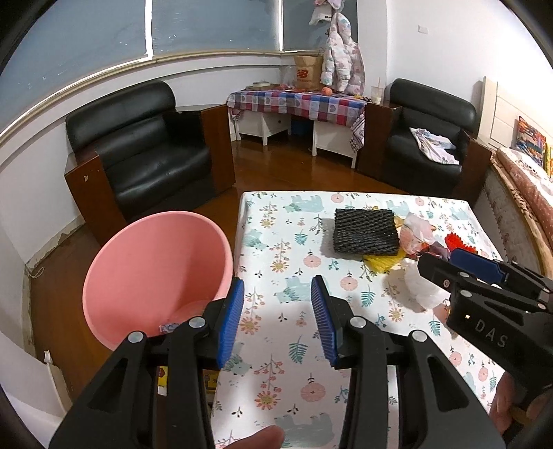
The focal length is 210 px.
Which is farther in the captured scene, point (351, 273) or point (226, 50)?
point (226, 50)

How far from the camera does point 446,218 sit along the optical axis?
34.4 cm

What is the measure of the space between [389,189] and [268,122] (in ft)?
4.111

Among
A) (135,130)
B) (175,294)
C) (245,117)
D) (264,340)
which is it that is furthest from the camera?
(245,117)

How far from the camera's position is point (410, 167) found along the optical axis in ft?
3.775

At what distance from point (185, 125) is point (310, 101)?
928mm

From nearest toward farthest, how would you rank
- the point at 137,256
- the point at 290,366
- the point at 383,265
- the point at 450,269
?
the point at 450,269, the point at 290,366, the point at 383,265, the point at 137,256

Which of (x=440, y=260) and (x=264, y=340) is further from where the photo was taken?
(x=264, y=340)

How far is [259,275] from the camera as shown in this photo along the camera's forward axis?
26.4 cm

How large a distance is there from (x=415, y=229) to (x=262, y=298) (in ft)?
0.695

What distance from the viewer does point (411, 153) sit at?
109.5 centimetres

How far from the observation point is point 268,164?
1.630 meters

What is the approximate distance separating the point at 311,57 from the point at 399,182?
1.291m

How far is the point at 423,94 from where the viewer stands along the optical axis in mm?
1182

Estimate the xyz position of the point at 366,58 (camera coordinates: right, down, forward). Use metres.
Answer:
(0.781, -1.484, 1.296)

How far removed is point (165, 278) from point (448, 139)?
188.1 centimetres

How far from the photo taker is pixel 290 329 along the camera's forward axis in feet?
0.698

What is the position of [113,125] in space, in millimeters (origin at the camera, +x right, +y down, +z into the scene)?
(-1020, -636, 910)

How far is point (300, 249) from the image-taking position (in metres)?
0.300

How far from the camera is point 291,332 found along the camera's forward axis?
21.0 cm

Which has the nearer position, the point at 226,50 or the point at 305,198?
the point at 305,198

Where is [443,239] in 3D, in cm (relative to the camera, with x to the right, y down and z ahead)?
(30.2, 2.2, 30.1)

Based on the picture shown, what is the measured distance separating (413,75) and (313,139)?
118.2 centimetres
